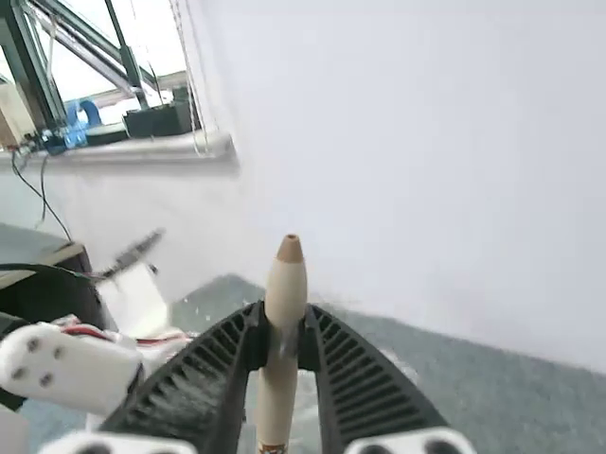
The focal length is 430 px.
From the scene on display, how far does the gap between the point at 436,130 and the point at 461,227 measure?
114mm

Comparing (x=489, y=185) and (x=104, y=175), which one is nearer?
(x=489, y=185)

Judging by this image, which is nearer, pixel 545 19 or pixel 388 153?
pixel 545 19

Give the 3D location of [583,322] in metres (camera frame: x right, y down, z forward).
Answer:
(0.275, 0.096, 0.434)

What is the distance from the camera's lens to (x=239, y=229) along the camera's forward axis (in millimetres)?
758

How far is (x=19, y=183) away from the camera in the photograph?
1278 millimetres

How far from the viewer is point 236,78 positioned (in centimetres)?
62.1

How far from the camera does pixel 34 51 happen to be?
1188mm

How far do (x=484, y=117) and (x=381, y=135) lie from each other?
12.2 centimetres

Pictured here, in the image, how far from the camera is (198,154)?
2.325 ft

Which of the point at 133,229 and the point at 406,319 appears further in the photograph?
the point at 133,229

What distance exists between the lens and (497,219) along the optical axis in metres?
0.461

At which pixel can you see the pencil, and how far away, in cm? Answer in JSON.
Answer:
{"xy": [281, 285], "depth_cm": 11.8}

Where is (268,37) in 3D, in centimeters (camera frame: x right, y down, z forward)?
(-5.6, -24.7, 55.6)

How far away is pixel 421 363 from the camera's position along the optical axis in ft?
1.664

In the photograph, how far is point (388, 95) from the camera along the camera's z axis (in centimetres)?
48.7

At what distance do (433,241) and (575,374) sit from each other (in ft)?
0.663

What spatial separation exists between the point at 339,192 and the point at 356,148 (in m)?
0.071
